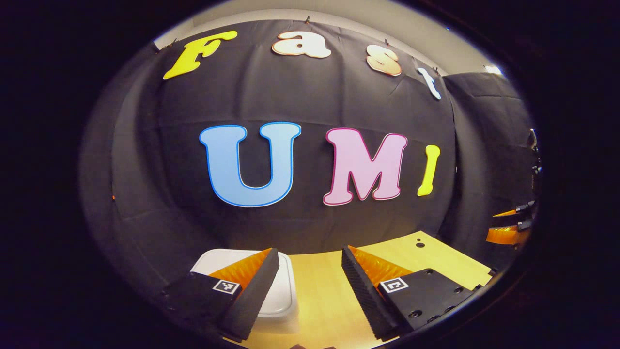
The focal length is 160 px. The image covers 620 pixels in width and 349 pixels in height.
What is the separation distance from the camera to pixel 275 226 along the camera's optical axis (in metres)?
0.57

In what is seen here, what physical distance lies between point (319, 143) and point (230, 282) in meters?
0.49

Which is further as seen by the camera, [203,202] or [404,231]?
[404,231]

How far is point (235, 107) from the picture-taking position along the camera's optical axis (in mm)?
417

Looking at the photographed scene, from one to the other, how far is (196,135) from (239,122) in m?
0.17

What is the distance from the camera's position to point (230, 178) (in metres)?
0.47

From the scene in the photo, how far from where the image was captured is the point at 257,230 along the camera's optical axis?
56.2 cm

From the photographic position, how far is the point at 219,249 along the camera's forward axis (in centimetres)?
29.6

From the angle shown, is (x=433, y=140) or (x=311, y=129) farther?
(x=433, y=140)

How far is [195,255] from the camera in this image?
52.7cm

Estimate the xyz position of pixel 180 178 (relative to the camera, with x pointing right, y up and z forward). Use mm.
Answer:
(-483, -1, 436)

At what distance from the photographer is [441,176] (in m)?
0.61

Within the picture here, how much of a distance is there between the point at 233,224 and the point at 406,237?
35.40 inches

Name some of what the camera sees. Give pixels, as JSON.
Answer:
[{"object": "lid", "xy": [283, 296]}]

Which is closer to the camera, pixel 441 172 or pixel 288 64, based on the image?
pixel 288 64

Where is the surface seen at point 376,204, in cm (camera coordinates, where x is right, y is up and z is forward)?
(28.0, -12.6, 60.0)

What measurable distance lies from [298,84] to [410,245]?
0.99 m

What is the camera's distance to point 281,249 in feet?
2.01
